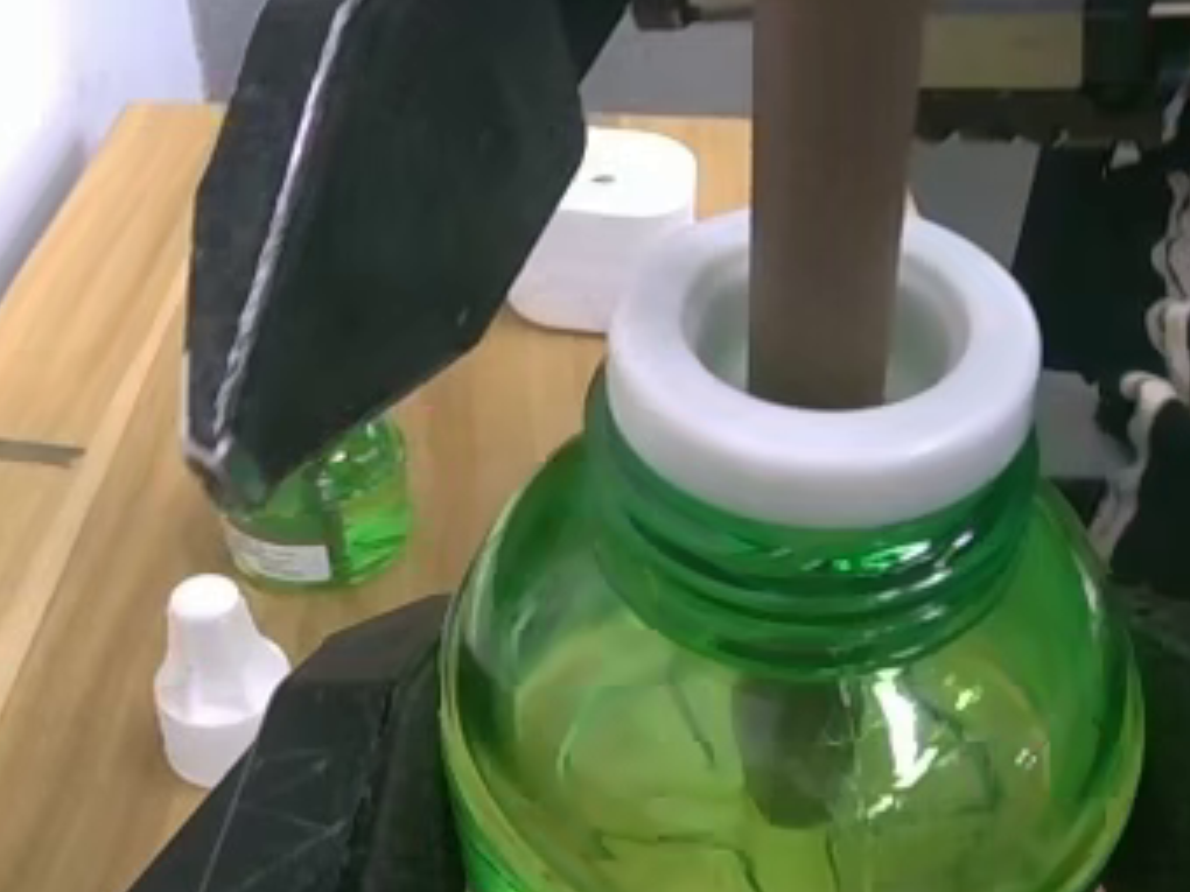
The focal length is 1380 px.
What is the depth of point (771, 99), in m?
0.06
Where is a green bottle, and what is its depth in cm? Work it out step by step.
Position in the image: (792, 690)
Edge pixels: (444, 751), (1104, 605)
Apparent size = √((1104 - 444)² + (751 - 605)²) = 676 px
Real size ≈ 3.7 cm
Depth = focal length × real size / apparent size = 1380 × 3.7 / 676 = 7.6 cm
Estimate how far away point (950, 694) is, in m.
0.07
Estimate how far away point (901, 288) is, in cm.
7.1
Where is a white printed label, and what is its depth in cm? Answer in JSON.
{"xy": [281, 561], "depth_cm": 31.2}
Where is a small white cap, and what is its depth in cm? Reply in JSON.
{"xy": [218, 676], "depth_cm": 26.2}
